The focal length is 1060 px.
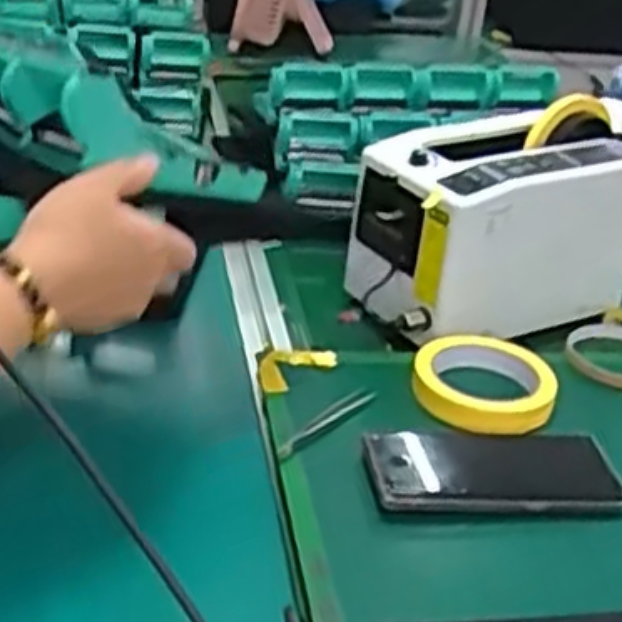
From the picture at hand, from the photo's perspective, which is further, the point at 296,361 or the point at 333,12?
the point at 333,12

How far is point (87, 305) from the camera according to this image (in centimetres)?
58.8

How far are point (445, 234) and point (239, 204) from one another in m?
0.193

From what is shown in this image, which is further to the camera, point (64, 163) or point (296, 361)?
point (296, 361)

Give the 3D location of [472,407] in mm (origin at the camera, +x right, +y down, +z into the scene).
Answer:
(116, 69, 769)

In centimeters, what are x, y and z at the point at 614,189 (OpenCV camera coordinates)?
(25.1, -10.1, 89.7)

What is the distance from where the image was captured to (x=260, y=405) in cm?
78.9

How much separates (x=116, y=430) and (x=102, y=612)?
0.733 feet

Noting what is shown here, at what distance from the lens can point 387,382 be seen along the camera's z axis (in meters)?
0.805

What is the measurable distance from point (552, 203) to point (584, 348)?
0.427ft

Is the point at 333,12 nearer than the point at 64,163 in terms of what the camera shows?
No

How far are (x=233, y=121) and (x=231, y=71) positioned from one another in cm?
25.3

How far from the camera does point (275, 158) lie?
3.626 feet

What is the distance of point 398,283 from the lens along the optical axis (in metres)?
0.894

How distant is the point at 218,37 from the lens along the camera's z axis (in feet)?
5.348

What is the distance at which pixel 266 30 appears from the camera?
5.268 feet

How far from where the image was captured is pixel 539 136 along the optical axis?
94.0 centimetres

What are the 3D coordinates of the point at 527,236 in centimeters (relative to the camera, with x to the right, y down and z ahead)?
(17.4, -6.0, 86.4)

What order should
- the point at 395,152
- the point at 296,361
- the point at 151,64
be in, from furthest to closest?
1. the point at 151,64
2. the point at 395,152
3. the point at 296,361

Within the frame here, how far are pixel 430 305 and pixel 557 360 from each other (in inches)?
4.36

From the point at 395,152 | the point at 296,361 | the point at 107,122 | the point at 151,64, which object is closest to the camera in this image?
the point at 107,122

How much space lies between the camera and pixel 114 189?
587mm

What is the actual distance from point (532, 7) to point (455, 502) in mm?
1408
